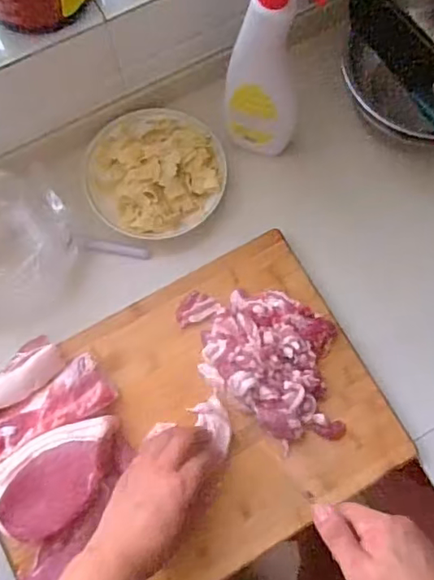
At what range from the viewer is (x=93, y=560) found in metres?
0.469

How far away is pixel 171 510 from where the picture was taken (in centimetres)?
50.1

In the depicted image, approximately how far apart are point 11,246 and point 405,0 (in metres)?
0.582

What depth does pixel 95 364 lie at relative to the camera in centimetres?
62.6

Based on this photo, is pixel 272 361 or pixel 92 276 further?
pixel 92 276

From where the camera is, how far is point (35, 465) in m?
0.562

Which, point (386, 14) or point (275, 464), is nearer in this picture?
point (275, 464)

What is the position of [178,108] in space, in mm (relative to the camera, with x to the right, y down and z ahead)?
(-52, -249, 747)

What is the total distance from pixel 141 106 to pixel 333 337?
15.15 inches

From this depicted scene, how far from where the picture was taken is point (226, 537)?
23.11 inches

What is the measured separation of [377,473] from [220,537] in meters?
0.188

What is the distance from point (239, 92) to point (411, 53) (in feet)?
0.749

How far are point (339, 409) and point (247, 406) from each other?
0.364ft

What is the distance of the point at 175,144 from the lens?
2.263 feet

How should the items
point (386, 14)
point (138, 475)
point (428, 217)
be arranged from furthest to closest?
point (428, 217) → point (386, 14) → point (138, 475)

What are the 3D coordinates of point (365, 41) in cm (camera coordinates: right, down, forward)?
(19.1, -31.8, 68.8)

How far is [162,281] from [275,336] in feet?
0.611

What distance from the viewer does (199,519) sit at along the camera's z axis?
1.947ft

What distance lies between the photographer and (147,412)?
2.089ft

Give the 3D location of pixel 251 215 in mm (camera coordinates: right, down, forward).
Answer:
(49, -103, 754)

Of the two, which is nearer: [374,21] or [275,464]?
[275,464]

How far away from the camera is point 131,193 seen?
2.204 ft

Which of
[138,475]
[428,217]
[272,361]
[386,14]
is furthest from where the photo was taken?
[428,217]
